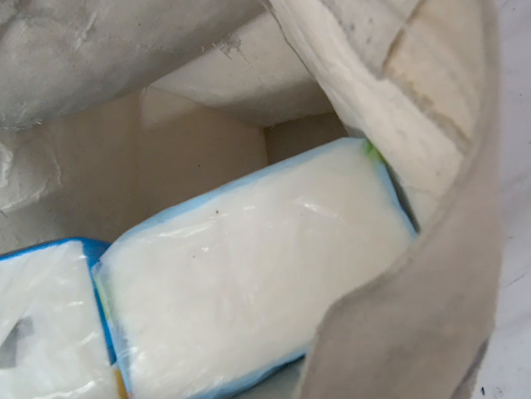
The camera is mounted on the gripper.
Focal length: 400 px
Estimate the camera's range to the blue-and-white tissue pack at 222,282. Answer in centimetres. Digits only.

12.1

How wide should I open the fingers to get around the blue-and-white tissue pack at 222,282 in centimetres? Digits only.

5.4

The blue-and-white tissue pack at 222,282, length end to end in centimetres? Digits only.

9.3

